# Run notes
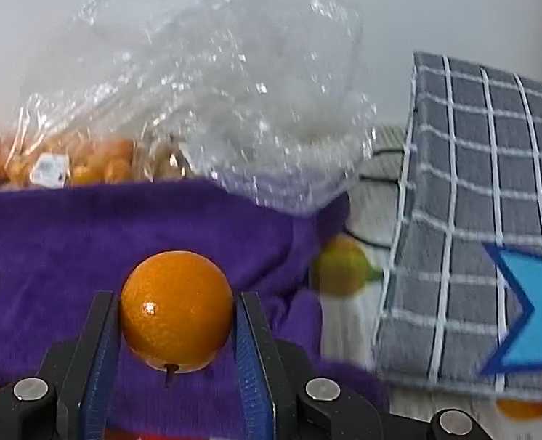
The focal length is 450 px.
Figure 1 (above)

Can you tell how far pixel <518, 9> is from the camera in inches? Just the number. 18.1
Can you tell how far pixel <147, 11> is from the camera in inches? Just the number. 18.1
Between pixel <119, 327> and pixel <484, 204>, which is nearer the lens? pixel <119, 327>
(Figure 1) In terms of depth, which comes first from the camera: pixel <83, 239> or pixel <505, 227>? pixel <505, 227>
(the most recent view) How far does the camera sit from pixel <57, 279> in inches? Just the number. 12.9
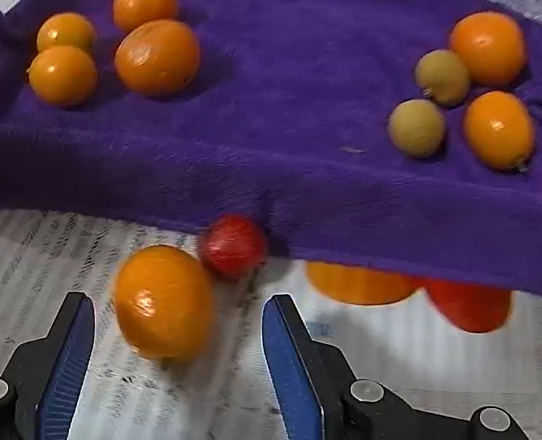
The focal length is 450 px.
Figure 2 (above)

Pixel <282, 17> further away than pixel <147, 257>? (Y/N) Y
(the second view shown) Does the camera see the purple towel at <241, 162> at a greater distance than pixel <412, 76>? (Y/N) N
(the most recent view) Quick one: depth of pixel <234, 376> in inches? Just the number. 5.4
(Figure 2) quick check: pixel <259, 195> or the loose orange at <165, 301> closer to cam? loose orange at <165, 301>
